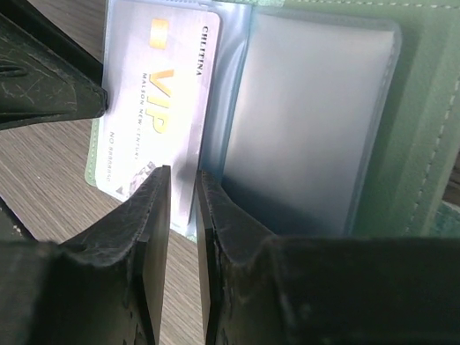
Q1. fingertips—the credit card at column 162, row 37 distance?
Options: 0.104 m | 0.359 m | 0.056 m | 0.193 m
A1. 0.056 m

